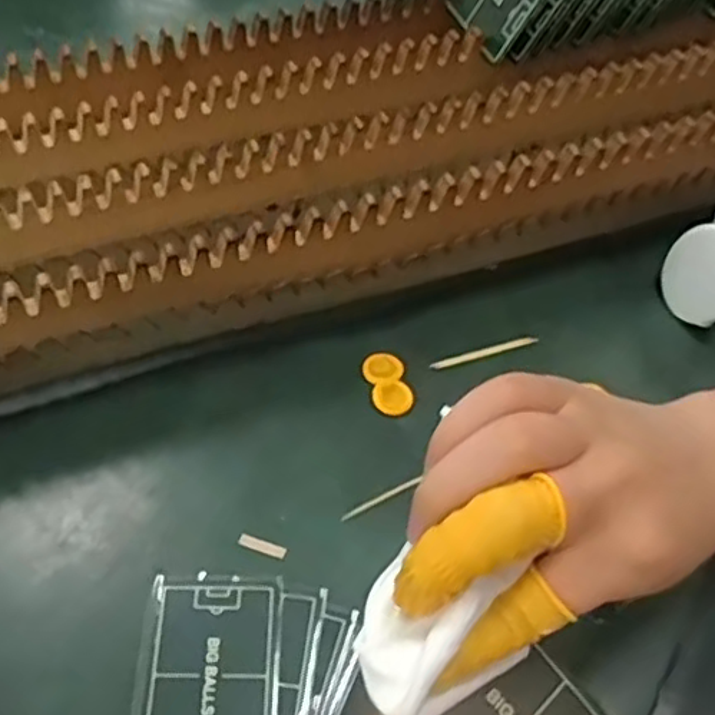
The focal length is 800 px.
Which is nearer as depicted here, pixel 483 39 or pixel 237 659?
pixel 237 659

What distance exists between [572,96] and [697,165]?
0.08 metres

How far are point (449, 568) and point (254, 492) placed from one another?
190 millimetres

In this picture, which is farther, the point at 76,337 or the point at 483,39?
the point at 483,39

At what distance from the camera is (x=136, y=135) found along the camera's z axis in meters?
0.45

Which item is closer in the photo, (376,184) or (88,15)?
(376,184)

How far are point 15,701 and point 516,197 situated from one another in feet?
1.10

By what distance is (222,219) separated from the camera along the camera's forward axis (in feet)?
1.44

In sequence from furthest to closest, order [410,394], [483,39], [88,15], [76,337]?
[88,15]
[483,39]
[410,394]
[76,337]

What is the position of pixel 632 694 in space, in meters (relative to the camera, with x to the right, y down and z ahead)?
(0.135, 0.165, 0.372)

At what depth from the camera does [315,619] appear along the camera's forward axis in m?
0.33

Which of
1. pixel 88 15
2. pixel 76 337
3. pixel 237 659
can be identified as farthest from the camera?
pixel 88 15

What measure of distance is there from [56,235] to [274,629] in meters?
0.22

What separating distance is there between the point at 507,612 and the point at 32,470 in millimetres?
256

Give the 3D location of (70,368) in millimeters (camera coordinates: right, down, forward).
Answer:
(-140, 7, 390)

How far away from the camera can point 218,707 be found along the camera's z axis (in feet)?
1.00

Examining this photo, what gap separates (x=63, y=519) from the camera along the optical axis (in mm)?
362

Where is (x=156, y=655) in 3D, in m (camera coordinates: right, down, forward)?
(-0.084, 0.125, 0.318)

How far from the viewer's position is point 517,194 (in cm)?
42.7

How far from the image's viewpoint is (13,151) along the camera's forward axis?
0.43 m

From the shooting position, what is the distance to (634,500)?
226 millimetres

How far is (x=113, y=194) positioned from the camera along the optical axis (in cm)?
40.3

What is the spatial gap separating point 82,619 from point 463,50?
0.38m
